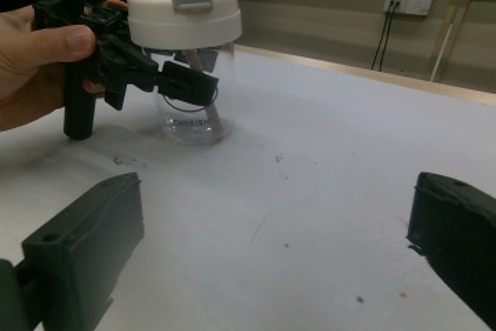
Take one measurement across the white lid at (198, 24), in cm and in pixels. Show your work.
Physical size ≈ 7.6 cm
Edge pixels: (130, 24), (240, 24)
Size in pixels = 240 - 130 = 110 px
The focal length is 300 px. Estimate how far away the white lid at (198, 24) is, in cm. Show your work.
Distance from the camera = focal length × physical size / size in pixels = 300 × 7.6 / 110 = 20.7 cm
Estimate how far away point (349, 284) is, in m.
0.15
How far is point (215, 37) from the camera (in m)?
0.20
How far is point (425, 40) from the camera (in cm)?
123.6
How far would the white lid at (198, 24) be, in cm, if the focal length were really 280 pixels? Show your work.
Distance from the camera = focal length × physical size / size in pixels = 280 × 7.6 / 110 = 19.3 cm
